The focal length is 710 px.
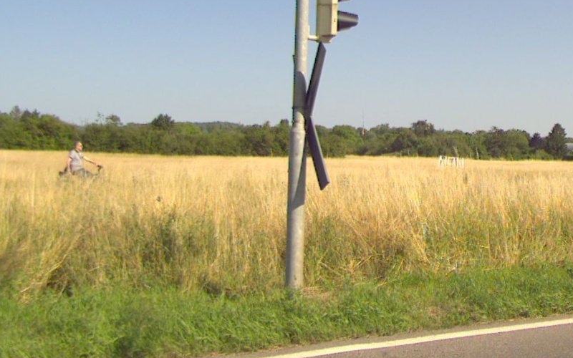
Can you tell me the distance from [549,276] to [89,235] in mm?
4584

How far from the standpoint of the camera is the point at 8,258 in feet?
23.0

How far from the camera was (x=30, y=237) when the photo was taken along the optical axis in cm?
759

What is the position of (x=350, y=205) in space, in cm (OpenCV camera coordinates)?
(86, 33, 931)

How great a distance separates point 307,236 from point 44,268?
2592 mm

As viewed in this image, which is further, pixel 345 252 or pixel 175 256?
pixel 345 252

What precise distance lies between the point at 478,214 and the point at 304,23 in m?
3.77

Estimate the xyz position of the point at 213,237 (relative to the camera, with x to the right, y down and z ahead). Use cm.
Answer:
(-76, 59, 779)

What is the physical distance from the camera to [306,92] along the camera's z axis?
20.7 ft

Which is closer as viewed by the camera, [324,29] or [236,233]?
[324,29]

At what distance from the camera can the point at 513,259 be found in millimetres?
7931

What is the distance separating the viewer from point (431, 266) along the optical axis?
753cm

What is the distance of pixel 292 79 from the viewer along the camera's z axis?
6361mm

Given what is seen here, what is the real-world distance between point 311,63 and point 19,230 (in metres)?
3.51

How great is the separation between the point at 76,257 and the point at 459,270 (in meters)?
3.82

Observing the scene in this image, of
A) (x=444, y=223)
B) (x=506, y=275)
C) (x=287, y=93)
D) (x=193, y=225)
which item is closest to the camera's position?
(x=287, y=93)

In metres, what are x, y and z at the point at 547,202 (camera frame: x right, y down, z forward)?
(3.87, 0.34, 10.06)

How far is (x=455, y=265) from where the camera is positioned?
24.5 feet

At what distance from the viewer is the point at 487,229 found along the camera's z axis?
892 cm

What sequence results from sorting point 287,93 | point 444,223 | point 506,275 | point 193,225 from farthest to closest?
point 444,223
point 193,225
point 506,275
point 287,93

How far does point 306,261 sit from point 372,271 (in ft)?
2.39

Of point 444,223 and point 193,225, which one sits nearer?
point 193,225

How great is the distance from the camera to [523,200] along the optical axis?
982 cm
